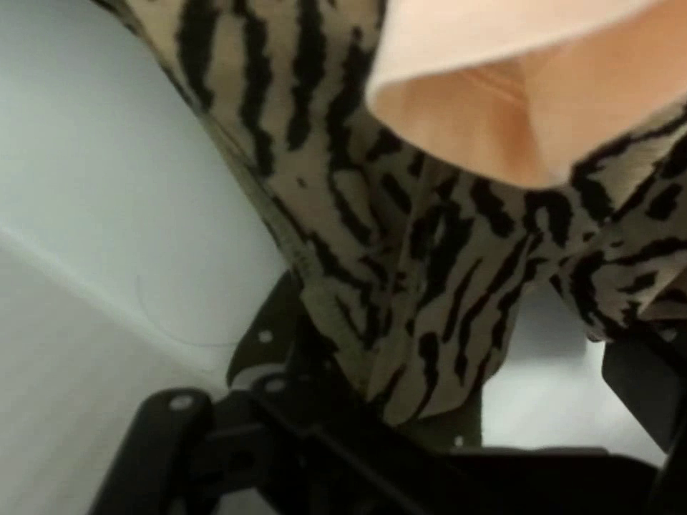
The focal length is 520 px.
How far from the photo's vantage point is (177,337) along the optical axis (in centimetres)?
16.4

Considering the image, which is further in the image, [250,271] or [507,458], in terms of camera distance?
[250,271]

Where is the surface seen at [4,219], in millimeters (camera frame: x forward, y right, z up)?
(154, -96, 11)

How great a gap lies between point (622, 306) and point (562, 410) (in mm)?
62

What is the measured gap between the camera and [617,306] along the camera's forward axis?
13.1cm

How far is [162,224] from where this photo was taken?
0.516 ft

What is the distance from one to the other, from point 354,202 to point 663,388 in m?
0.089

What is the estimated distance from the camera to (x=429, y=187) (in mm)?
108

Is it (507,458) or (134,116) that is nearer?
(507,458)

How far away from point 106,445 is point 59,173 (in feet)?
0.252

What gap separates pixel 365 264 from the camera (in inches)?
4.74

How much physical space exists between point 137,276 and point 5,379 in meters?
0.044

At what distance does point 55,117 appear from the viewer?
14.9 cm

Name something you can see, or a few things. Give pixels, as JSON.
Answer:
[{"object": "folded cloth", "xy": [437, 286]}]

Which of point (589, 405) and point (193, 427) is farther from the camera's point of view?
point (589, 405)

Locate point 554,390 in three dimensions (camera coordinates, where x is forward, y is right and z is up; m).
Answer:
(0.175, 0.071, -0.045)

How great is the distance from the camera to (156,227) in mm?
157

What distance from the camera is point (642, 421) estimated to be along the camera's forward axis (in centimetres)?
13.4
